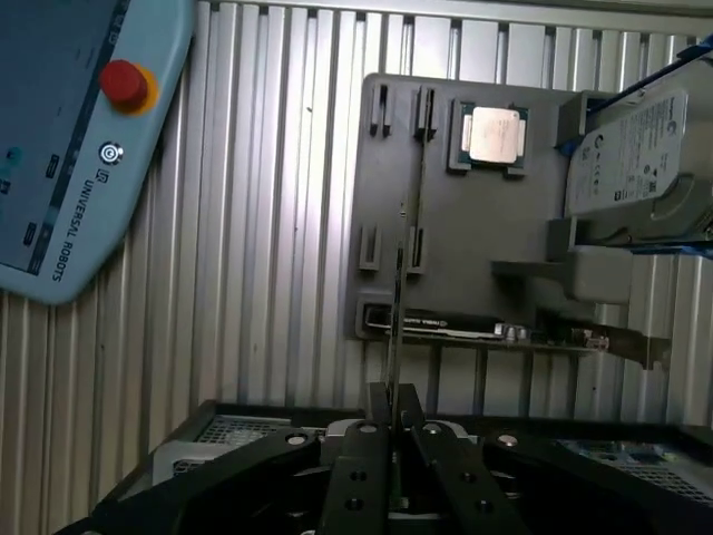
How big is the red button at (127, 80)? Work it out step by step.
Real size: about 2.9 cm
Endpoints: (108, 100), (138, 70)
Size in pixels = sqrt((138 - 108)^2 + (100 - 70)^2) = 42 px
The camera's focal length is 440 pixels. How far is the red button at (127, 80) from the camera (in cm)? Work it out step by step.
Depth = focal length * real size / size in pixels = 440 * 2.9 / 42 = 30.4 cm
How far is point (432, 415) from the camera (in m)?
0.37
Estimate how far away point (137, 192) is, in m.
0.33
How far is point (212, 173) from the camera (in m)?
0.36
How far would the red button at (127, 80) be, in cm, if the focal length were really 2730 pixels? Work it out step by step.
Depth = focal length * real size / size in pixels = 2730 * 2.9 / 42 = 188.5 cm
